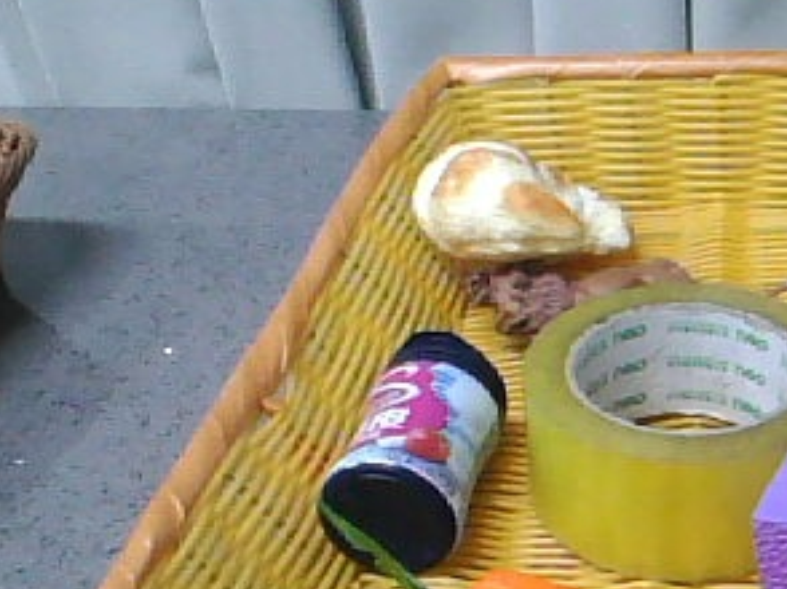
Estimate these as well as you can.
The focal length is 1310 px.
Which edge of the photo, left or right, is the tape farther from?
left

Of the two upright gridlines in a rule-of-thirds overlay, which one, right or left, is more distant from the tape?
left

